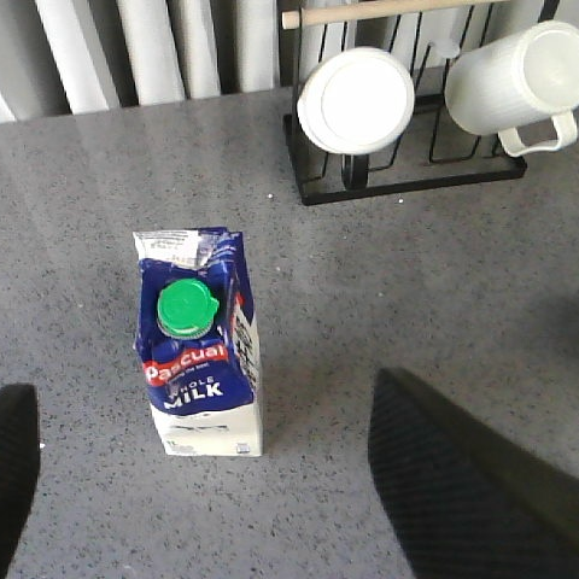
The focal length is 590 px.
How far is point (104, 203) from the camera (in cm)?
63.5
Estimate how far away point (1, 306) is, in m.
0.566
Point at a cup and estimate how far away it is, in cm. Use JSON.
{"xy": [530, 77], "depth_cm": 47.8}
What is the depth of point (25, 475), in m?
0.100
